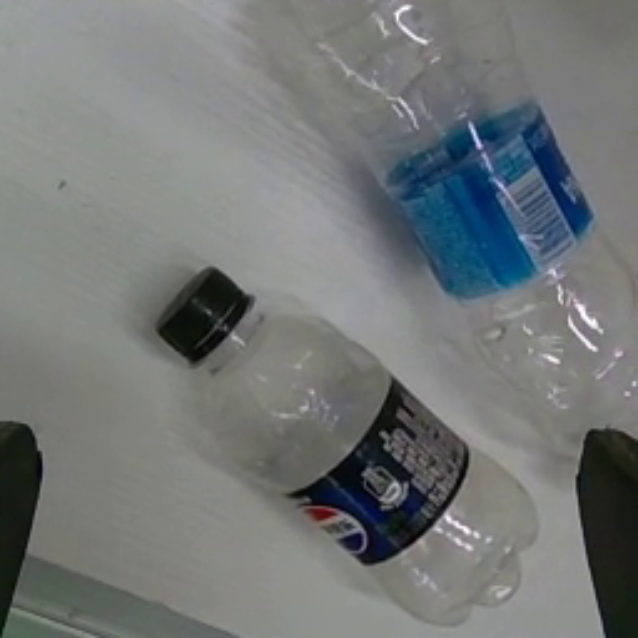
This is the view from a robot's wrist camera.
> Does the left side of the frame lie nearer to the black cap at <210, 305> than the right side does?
yes
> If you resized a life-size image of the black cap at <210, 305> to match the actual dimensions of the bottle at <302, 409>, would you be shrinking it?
no
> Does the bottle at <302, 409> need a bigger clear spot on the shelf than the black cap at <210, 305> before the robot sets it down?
yes
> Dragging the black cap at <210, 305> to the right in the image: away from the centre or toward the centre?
toward the centre
